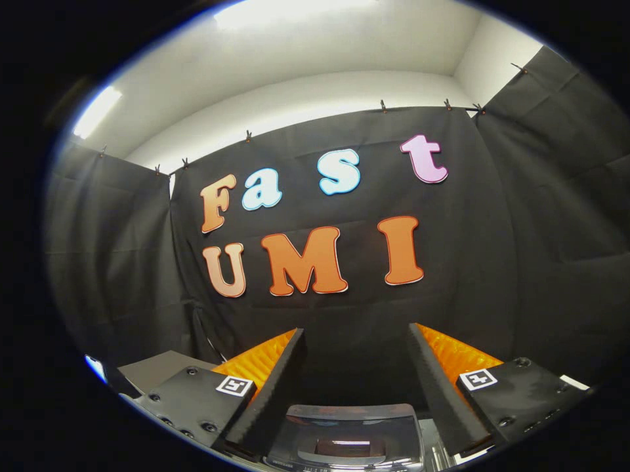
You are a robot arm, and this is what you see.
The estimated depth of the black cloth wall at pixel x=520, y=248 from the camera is 0.592 m.
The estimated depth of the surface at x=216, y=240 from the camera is 1.075 m.
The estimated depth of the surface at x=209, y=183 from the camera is 1.162 m.
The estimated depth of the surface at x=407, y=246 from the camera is 0.781 m.
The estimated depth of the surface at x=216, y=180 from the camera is 1.145 m.
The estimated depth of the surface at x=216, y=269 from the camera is 1.051 m.
